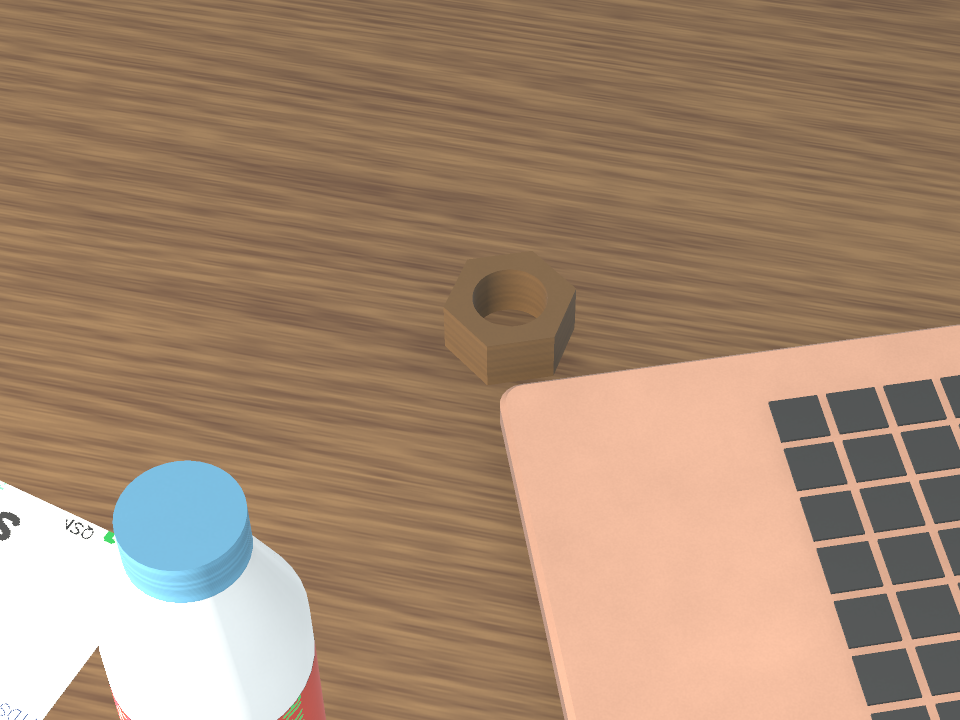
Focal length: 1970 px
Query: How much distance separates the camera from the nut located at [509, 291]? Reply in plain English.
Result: Maybe 26.2 inches.
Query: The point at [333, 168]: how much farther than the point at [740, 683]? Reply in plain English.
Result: by 5.9 inches
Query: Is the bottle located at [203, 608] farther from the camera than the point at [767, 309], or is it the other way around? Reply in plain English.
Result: It's the point at [767, 309].
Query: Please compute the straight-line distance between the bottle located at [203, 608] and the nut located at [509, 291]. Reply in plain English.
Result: 9.6 inches or so.
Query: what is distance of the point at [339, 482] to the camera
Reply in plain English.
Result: About 24.7 inches.
